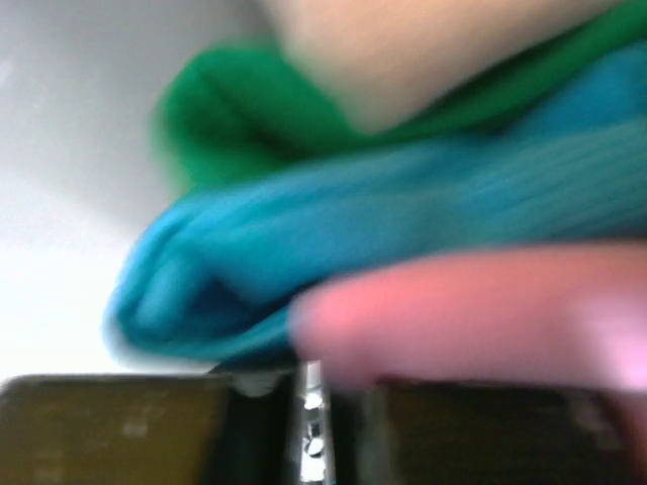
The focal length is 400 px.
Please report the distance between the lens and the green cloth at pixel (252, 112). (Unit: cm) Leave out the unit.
8.1
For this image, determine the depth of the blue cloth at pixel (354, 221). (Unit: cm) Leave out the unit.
7.2
